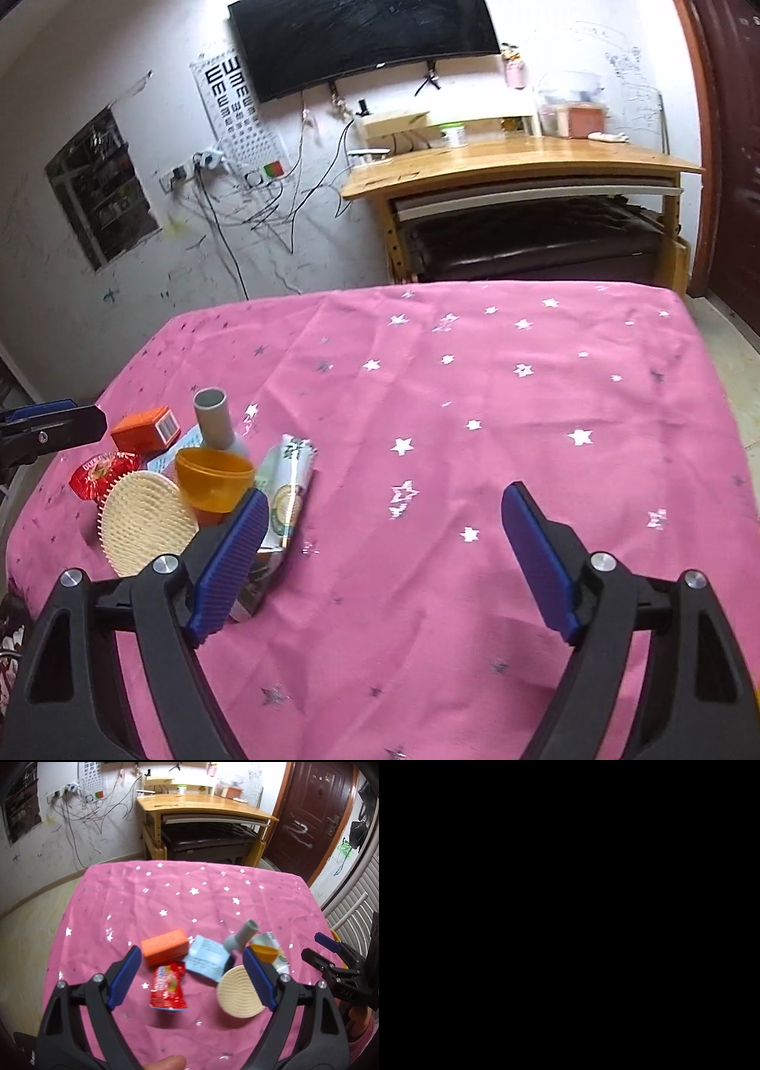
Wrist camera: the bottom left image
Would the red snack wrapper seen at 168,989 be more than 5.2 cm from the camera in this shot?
Yes.
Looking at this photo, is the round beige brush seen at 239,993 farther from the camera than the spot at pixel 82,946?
No.
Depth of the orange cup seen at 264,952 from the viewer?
15.3 cm.
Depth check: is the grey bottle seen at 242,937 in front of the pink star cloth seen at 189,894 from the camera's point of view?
Yes.
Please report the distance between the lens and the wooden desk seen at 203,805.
76.7 cm.
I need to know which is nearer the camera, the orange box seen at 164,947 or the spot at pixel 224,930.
The orange box seen at 164,947.
